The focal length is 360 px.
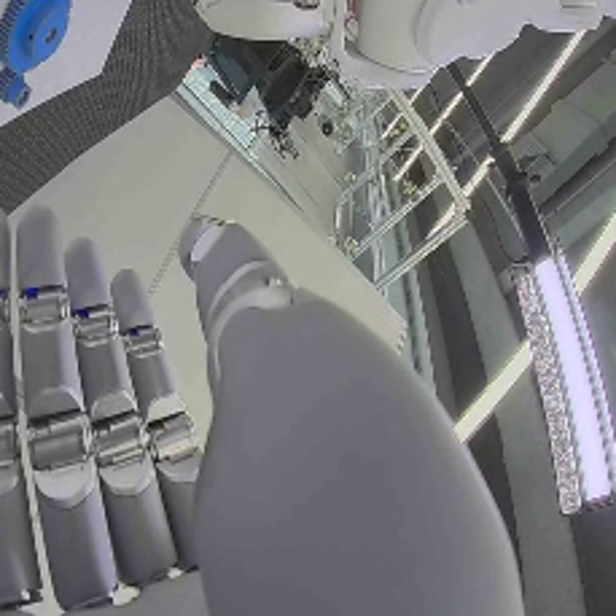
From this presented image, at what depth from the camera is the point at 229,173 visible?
137.2 cm

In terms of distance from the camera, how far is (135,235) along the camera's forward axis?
1.16m

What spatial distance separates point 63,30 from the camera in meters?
0.20

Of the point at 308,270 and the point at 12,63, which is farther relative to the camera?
the point at 308,270

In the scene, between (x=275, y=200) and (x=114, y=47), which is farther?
(x=275, y=200)

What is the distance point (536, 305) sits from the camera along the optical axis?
25.57 inches

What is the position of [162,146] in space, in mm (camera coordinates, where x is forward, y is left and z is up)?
(1229, 517, 487)

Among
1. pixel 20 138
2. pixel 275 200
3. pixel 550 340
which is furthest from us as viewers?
pixel 275 200

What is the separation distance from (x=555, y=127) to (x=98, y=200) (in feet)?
13.96

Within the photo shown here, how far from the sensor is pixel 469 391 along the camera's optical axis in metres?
2.77

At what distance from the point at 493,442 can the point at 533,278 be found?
2322 millimetres

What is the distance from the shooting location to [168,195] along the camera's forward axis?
1.24 metres

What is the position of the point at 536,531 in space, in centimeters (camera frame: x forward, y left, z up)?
(205.2, -159.3, -114.1)

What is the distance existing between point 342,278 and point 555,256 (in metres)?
1.04

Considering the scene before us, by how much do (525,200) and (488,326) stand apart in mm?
2474

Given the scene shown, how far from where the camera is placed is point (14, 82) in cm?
18.7

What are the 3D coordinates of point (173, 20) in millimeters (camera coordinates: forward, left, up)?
(448, 180, 340)

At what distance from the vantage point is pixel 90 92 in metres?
0.36

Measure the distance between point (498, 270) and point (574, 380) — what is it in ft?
8.90

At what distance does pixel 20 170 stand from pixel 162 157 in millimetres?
994

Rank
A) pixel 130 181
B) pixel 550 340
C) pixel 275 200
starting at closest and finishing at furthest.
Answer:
pixel 550 340 → pixel 130 181 → pixel 275 200

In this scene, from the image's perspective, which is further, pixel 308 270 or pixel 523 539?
pixel 523 539

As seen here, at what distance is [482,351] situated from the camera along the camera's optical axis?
2.92 meters
